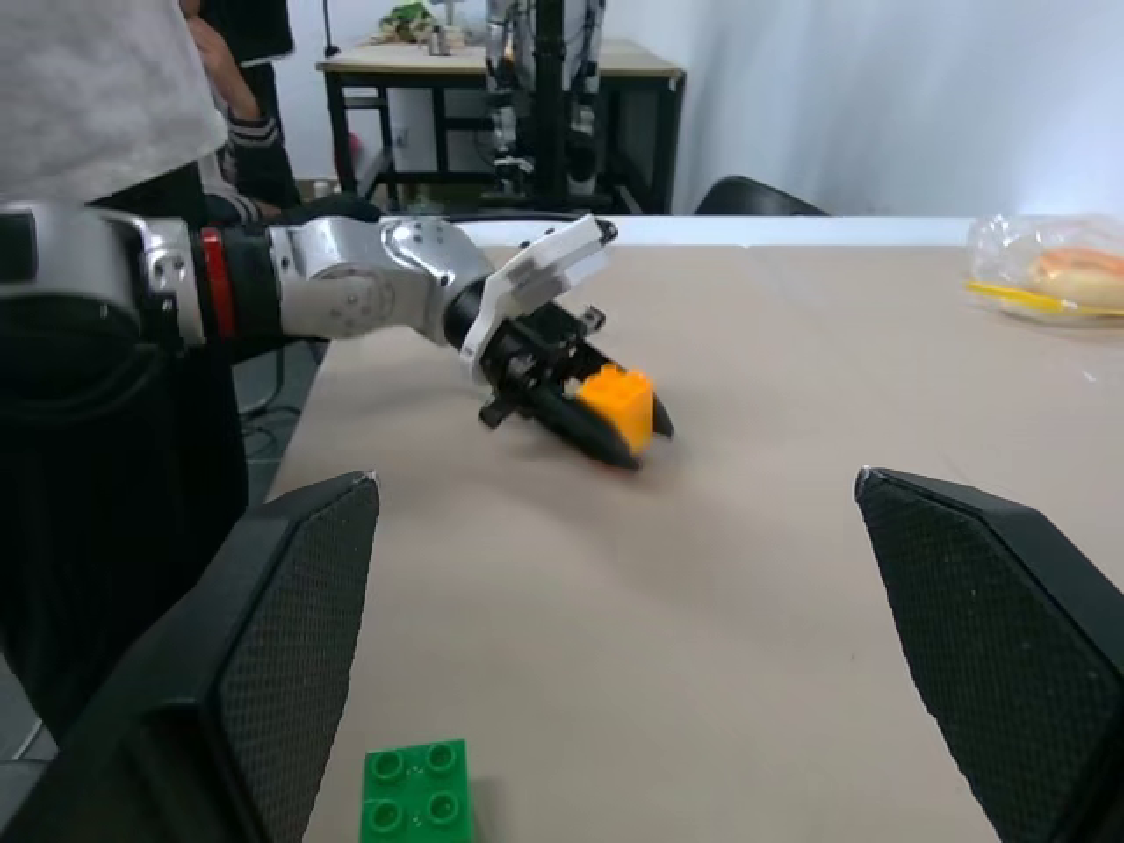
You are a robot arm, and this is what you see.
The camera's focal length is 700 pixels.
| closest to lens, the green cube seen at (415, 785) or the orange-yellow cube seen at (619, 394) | green cube |
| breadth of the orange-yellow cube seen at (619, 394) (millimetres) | 43 |
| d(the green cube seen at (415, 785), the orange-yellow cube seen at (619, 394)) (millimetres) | 238 |
